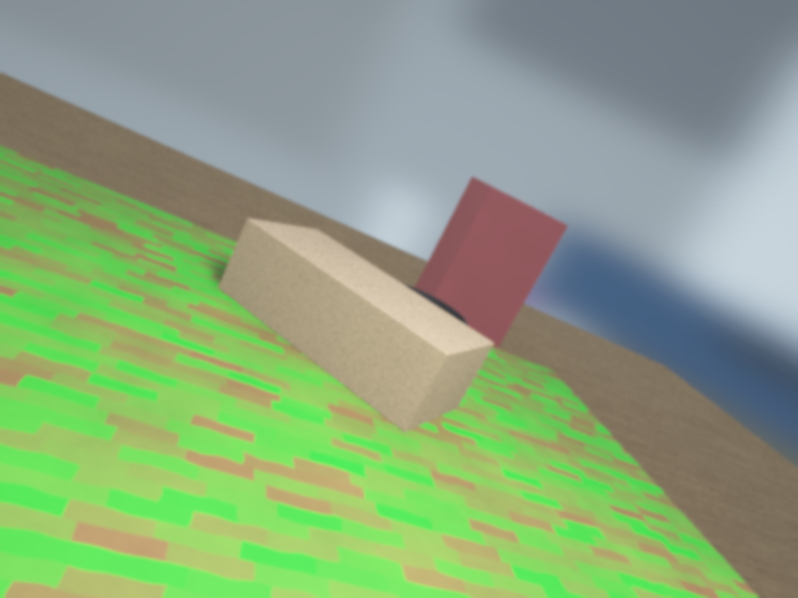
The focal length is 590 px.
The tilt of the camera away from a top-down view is 76°.
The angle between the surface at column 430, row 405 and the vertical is 0°.
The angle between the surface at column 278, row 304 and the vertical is 0°.
